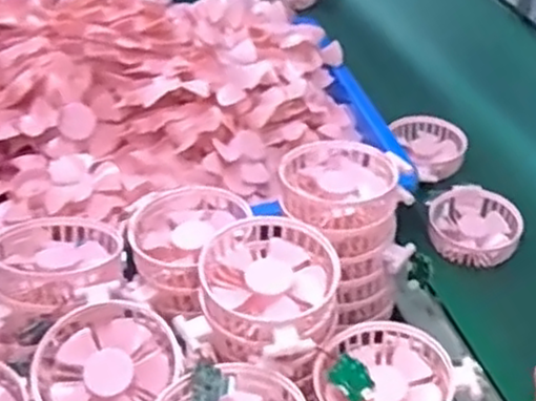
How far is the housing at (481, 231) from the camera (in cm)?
75.3
